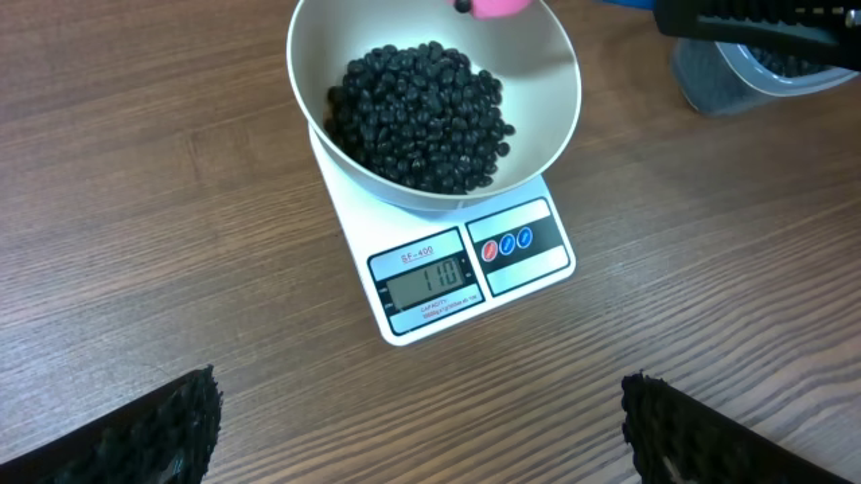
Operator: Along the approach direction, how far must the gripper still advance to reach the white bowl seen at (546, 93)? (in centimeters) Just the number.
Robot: 22.7
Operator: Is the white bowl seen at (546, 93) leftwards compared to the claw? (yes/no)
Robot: No
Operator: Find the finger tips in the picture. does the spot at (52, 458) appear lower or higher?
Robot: Lower
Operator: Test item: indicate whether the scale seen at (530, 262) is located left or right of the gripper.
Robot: right
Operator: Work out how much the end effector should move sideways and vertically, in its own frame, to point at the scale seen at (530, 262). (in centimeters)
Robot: 7.1 to the right and 7.8 down
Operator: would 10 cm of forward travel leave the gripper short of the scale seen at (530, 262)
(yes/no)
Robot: Yes
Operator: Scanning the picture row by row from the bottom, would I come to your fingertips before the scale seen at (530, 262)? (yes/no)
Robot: Yes
